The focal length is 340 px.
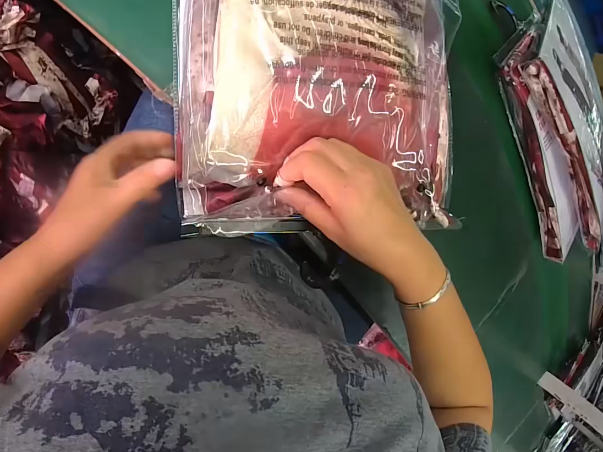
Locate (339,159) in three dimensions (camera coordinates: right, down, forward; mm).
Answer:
(32, -52, 266)

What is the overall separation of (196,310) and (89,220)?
12.4cm

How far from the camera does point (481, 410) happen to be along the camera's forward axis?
0.952 ft

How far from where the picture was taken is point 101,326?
15.2 cm

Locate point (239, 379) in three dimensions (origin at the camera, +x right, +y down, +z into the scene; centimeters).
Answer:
(-2.8, 7.5, 15.1)

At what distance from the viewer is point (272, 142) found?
0.28 m

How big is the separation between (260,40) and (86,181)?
0.596 ft

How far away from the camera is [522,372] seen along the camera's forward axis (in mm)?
773

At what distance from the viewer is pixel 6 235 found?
0.37 m

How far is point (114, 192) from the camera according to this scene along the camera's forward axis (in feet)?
0.74

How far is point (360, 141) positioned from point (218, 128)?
12.6 centimetres

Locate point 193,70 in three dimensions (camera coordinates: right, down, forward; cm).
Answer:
(-8.6, -13.6, 26.0)

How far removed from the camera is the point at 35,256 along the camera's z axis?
0.20m

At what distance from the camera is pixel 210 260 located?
342mm

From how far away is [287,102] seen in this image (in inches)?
10.34
